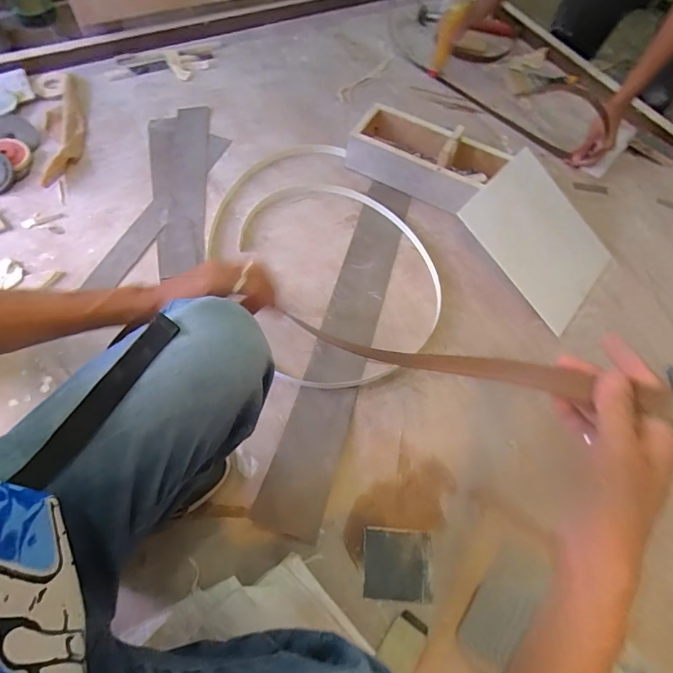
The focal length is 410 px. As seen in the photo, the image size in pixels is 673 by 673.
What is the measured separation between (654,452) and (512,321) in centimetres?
56.4

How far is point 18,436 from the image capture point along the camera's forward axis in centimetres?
33.3

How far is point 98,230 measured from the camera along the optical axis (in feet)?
2.89

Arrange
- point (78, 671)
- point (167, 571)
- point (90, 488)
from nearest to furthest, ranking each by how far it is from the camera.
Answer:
point (78, 671), point (90, 488), point (167, 571)

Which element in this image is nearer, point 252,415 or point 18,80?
point 252,415

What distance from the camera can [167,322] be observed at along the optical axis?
32.0 centimetres

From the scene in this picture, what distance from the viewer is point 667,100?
4.190 feet

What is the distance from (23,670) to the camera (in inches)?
9.21

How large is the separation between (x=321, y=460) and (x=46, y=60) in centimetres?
136.8

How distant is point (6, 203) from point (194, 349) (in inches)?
35.66

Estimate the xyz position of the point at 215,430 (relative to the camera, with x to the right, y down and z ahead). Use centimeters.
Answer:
(-10.2, 8.0, 34.9)

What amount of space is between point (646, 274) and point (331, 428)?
802mm

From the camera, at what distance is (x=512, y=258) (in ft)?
2.75

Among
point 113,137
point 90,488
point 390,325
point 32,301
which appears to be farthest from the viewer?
point 113,137

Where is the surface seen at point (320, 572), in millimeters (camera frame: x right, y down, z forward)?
(-23, 342, 600)

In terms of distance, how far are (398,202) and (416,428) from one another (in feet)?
1.78

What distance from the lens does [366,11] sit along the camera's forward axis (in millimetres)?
1492

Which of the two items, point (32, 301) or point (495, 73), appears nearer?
point (32, 301)

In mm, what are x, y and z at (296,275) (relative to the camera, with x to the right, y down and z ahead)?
(-82, -126, 851)

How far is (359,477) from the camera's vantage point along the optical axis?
665 millimetres

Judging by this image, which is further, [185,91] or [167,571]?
[185,91]

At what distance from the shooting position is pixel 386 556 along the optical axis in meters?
0.62

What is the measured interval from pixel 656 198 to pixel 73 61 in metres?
1.65
